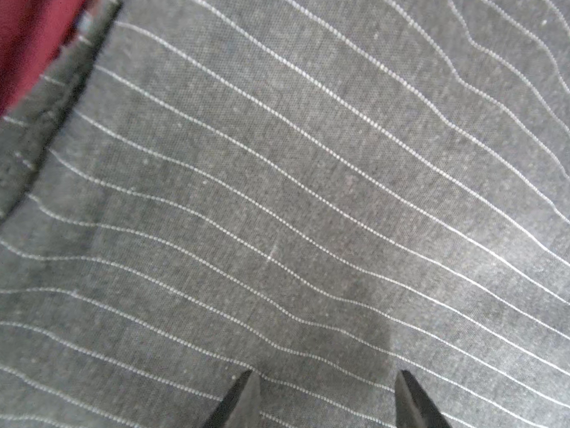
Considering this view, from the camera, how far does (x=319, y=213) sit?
0.309 feet

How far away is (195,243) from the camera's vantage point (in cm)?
9.5

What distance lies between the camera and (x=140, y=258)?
0.311 ft

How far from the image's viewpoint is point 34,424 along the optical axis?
0.317 feet

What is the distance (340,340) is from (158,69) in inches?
3.90

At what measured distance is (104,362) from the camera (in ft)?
0.316

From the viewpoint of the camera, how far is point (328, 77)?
9.1cm

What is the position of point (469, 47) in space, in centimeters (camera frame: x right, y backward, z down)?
(6.3, -8.9, -5.2)

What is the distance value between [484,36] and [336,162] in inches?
2.54

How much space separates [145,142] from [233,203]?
0.099 ft

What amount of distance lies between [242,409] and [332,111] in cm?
8.7

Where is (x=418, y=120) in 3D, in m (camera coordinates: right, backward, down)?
(0.046, -0.091, -0.030)

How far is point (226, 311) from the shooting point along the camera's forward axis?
9.6 cm

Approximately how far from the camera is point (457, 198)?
0.305 feet

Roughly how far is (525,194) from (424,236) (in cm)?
4.2

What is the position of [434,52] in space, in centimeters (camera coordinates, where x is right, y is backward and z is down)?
(5.0, -9.0, -5.0)

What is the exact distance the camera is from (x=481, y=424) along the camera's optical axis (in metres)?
0.098
